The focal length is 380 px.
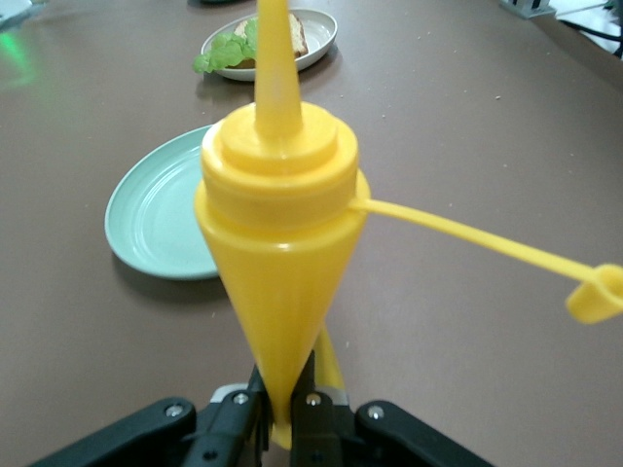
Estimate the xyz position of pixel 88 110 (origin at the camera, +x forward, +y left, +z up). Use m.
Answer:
(0.527, 0.319, 0.177)

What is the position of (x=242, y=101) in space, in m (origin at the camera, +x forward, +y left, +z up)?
(0.479, 0.090, 0.170)

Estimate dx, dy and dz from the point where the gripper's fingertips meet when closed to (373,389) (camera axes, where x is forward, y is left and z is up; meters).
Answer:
(0.067, -0.047, -0.035)

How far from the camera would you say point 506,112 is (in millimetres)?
388

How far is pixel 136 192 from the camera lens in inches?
14.45

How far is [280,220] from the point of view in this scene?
8.8 cm

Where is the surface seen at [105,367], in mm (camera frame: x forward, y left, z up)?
(268, 149, -95)

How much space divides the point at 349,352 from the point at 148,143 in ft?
1.161

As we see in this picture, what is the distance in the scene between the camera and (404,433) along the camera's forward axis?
100 millimetres

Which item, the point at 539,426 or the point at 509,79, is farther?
the point at 509,79

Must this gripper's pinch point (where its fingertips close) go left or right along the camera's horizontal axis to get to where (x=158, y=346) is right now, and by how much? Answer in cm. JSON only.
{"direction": "left", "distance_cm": 10.2}

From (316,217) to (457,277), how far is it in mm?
211

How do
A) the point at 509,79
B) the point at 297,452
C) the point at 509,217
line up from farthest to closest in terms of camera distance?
1. the point at 509,79
2. the point at 509,217
3. the point at 297,452

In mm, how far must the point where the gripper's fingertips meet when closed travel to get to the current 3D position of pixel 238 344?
109

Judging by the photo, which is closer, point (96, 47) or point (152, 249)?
point (152, 249)

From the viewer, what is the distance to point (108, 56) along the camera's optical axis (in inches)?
25.32

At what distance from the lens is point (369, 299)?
271 mm

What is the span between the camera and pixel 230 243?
9.0 cm

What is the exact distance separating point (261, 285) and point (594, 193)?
321 mm

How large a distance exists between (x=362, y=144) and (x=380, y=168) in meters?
0.043

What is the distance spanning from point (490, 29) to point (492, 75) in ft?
0.404

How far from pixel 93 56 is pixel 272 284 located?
74.5 centimetres

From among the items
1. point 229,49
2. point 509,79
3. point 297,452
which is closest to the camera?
point 297,452

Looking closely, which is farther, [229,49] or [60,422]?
[229,49]

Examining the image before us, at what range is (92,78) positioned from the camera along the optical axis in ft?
1.955

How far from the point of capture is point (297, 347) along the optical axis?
11.7 centimetres

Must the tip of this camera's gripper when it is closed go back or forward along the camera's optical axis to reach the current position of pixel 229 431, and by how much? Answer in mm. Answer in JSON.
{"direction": "back", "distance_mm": 65}
